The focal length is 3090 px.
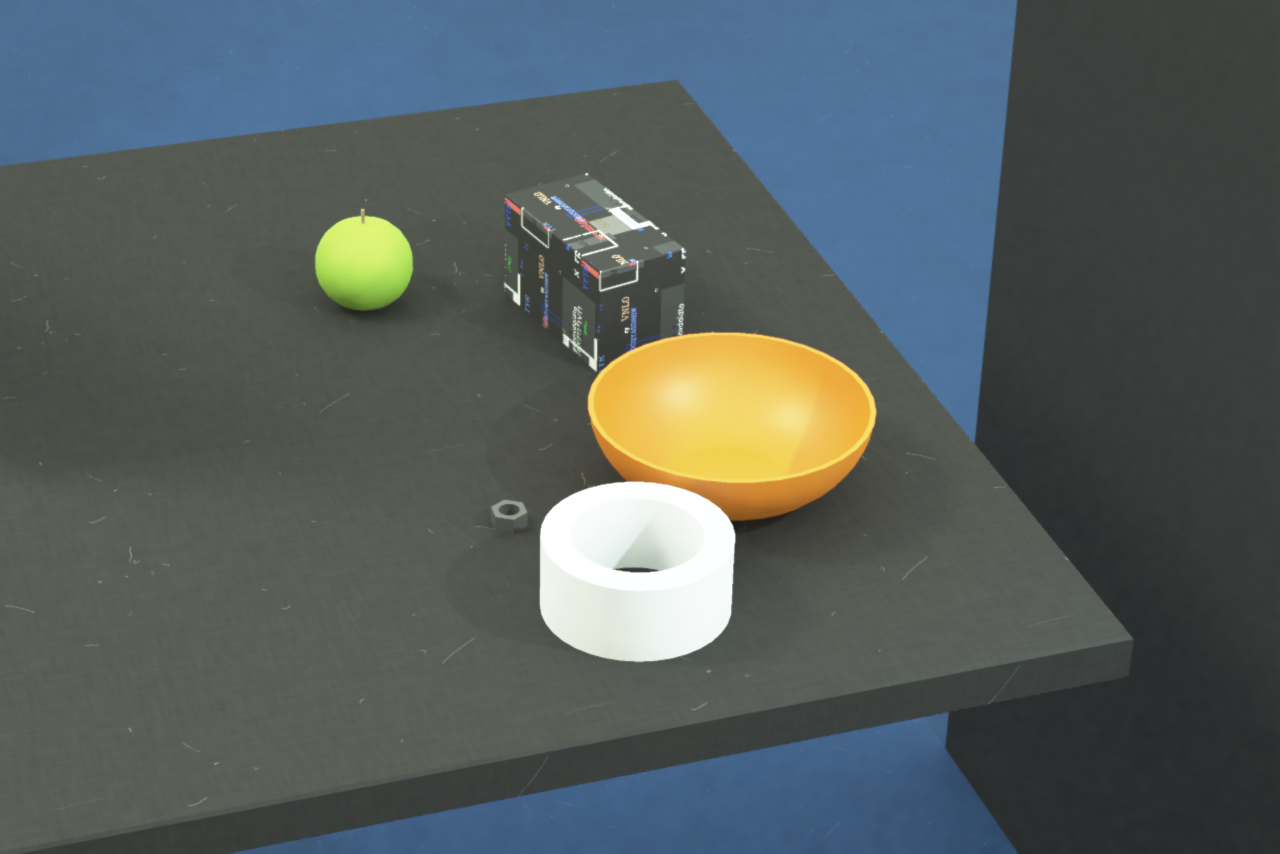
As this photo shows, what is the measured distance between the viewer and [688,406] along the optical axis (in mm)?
1914

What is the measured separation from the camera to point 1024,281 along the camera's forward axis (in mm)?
2504

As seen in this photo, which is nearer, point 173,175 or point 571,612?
point 571,612

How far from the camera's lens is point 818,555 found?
5.938ft

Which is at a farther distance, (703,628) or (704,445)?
(704,445)

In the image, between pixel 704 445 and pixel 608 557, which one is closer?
pixel 608 557

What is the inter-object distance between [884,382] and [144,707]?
0.555m

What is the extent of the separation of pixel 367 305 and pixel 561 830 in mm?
822

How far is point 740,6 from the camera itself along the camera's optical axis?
4.219 m

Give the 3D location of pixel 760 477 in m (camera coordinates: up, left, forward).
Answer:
(-0.031, -0.073, 1.873)

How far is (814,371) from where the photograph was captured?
6.245 ft

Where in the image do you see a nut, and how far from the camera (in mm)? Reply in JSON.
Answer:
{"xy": [509, 516], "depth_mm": 1818}

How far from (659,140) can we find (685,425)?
414mm

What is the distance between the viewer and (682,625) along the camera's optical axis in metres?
1.711

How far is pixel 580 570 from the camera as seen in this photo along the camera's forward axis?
1.706 metres

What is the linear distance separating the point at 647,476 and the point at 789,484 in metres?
0.083

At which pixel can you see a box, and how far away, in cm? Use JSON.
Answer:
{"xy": [592, 269], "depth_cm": 194.9}

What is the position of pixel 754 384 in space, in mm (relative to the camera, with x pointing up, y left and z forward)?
(26, -71, 1920)

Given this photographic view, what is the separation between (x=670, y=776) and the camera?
278.0 cm
